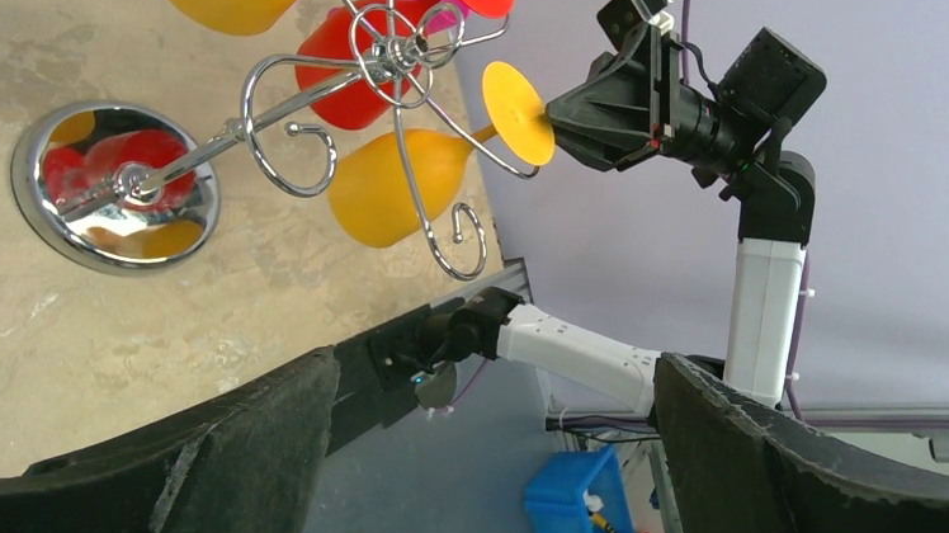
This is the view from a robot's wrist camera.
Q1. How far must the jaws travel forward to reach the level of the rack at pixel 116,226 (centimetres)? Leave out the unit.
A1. 23

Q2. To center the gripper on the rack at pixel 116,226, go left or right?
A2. left

